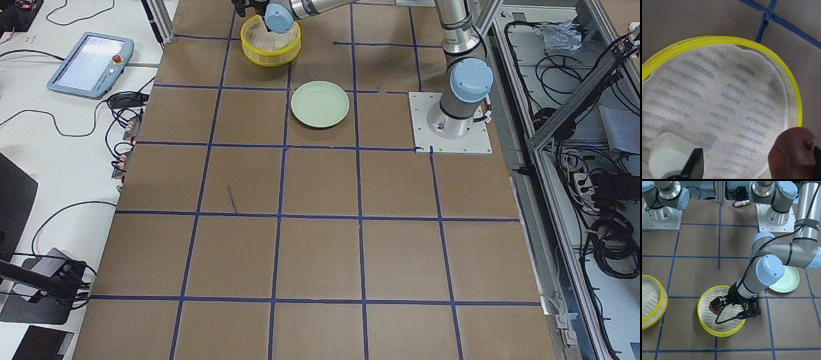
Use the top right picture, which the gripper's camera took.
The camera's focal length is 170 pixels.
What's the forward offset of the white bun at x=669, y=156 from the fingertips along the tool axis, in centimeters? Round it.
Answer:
4
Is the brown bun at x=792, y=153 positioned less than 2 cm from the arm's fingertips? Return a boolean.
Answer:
false
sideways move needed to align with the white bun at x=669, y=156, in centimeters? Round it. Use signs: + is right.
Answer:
-10
